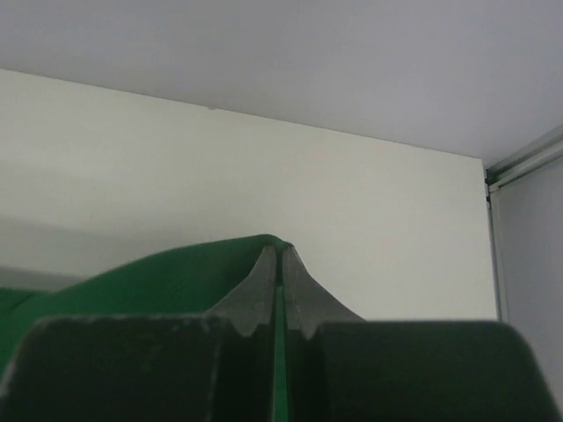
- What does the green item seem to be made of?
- Fabric
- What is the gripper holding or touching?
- A green cloth
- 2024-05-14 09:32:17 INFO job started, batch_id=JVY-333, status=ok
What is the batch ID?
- JVY-333
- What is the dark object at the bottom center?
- The gripper
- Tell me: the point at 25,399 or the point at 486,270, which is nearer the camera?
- The point at 25,399.
